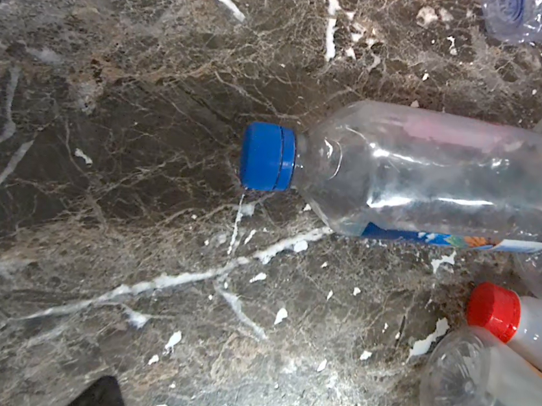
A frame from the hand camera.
**Question:** How far is pixel x=441, y=329 from me, looking through this camera in m? Answer in JSON.
**Answer:** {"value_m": 0.267}

**Question:** i need the depth for pixel x=178, y=314
I need it in m. Answer in JSON.
**Answer:** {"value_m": 0.238}

**Question:** Pixel x=72, y=161 — depth in m? Answer in JSON.
**Answer:** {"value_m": 0.231}

**Question:** What distance separates pixel x=334, y=366 from pixel x=178, y=314 in m? Answer in JSON.
**Answer:** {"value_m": 0.089}

**Question:** What's the z-distance of pixel x=88, y=366 from the camera in m? Answer in JSON.
**Answer:** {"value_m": 0.230}

